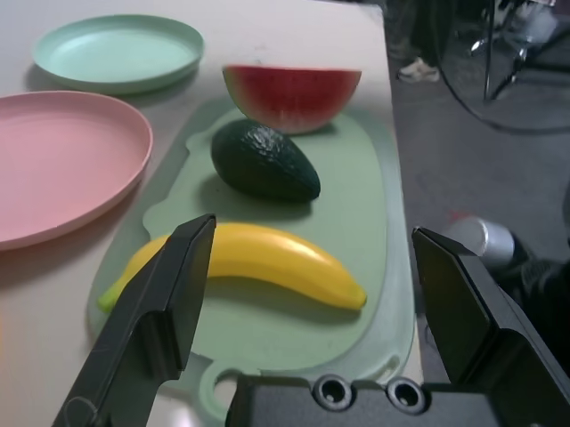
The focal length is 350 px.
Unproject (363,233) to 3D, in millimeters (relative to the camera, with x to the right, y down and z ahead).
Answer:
(57, 13, 255)

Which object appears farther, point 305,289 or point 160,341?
point 305,289

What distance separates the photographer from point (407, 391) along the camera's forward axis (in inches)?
2.43

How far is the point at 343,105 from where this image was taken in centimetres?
32.1

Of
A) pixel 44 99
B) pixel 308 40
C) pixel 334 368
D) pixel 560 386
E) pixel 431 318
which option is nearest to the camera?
pixel 560 386

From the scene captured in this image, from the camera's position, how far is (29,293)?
0.21 m

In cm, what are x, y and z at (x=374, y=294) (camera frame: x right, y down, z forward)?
(5.7, 5.0, 22.1)

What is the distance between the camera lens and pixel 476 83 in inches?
77.69

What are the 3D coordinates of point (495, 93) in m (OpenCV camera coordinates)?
(1.134, -0.655, 1.872)

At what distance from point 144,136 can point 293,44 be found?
26.5 cm

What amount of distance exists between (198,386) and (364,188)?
0.19 m

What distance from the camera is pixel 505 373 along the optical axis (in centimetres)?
8.0

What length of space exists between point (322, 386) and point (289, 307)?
15.4 cm

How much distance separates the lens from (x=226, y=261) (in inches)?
7.84

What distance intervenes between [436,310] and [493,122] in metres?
1.94

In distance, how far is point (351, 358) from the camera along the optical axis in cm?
19.4

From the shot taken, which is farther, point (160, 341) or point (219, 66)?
point (219, 66)

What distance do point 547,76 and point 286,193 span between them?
8.139 feet

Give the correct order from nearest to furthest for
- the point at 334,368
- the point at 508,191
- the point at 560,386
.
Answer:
the point at 560,386, the point at 334,368, the point at 508,191

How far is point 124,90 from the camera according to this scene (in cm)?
34.4

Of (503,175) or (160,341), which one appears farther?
(503,175)

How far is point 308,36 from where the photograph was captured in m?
0.48

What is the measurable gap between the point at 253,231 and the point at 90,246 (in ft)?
0.39
